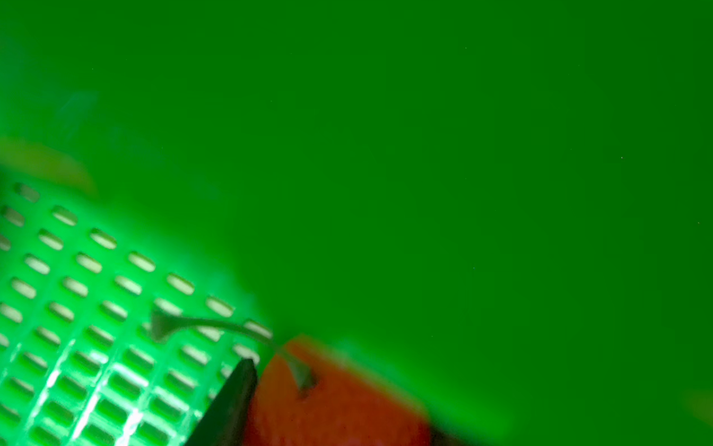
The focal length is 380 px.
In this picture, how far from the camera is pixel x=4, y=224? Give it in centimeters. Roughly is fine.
10 centimeters
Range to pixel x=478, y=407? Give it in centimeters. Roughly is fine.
12 centimeters
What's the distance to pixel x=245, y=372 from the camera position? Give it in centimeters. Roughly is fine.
9 centimeters
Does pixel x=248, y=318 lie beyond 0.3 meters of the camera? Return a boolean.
false
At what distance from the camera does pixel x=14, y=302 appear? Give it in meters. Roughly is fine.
0.10 meters
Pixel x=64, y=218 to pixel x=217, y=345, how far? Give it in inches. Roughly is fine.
2 inches
